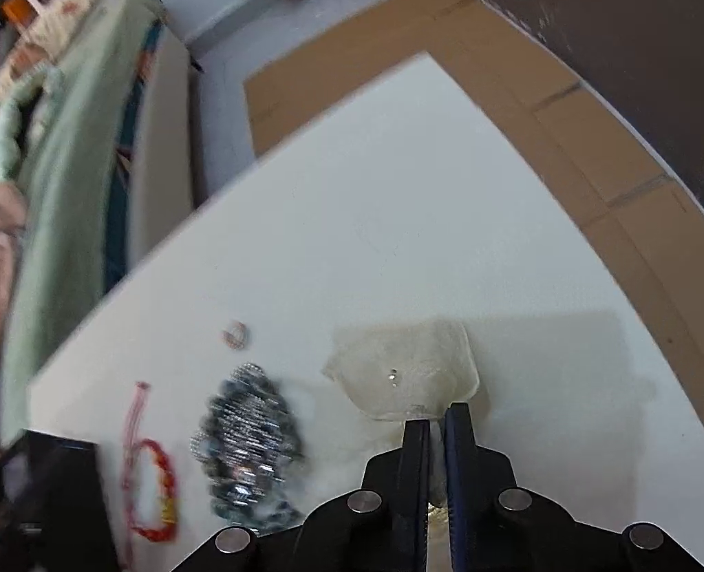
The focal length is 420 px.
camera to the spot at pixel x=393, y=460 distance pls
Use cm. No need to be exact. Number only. 10
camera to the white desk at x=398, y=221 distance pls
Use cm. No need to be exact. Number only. 18
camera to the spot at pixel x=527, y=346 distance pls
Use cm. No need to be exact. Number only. 14
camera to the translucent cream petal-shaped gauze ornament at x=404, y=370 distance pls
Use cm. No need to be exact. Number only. 14
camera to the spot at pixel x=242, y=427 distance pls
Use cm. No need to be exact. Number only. 18
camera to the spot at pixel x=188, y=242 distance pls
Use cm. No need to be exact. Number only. 25
